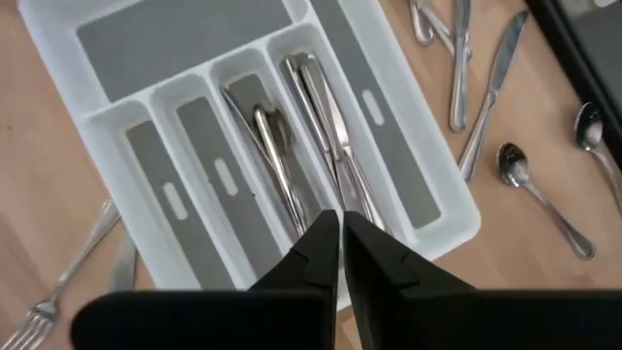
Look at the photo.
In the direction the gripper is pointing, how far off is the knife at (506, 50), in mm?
302 millimetres in the pointing direction.
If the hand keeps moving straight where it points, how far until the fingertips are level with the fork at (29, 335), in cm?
Around 14.2 centimetres to go.
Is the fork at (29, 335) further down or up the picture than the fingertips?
The fork at (29, 335) is further down in the picture.
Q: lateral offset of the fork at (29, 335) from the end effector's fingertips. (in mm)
It's 293 millimetres to the left.
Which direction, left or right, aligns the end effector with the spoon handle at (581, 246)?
Right, I think.
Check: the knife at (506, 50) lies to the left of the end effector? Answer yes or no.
no
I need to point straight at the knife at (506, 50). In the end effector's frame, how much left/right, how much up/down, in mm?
Shift 221 millimetres to the right and 64 millimetres up.
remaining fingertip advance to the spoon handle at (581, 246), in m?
Approx. 0.225 metres.
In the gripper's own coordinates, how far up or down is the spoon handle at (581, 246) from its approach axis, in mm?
It's 156 millimetres down.
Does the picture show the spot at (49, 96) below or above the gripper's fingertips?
In the picture, the spot at (49, 96) is above the gripper's fingertips.
